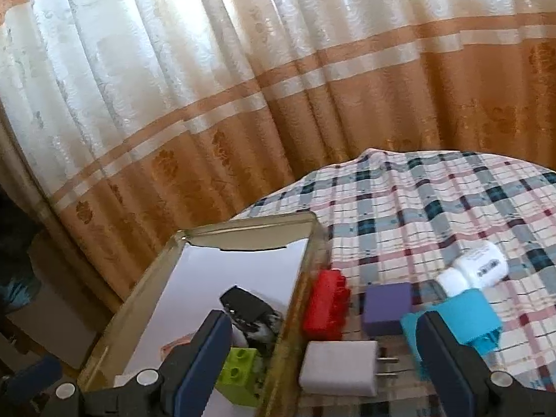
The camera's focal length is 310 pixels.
### Someone told to hand over the left one of the white bottle at (483,266) and the white charger, as seen in this photo, gives the white bottle at (483,266). Was that wrong?
yes

### If each object's y is its pixel distance from the top edge of the image, which is farther from zero, the white bottle at (483,266) or the green brick at (242,371)?
the green brick

### If the purple cube at (387,303) were knocked directly away from the green brick at (242,371), would it slide toward the right or left edge of the picture?
right

### After a 180-degree roll of the camera about its lens axis, is the white charger pictured to the left or right of the green brick at (242,371)?
left

### Suppose the photo fades out column by column, beginning on the left. Is the purple cube at (387,303) gone before the middle of the picture?
no

